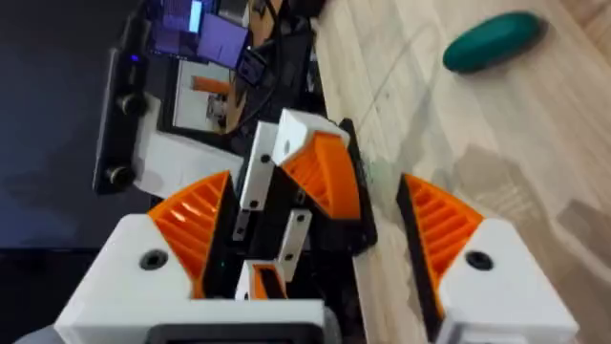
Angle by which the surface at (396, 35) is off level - 0 deg
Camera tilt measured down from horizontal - 23 deg
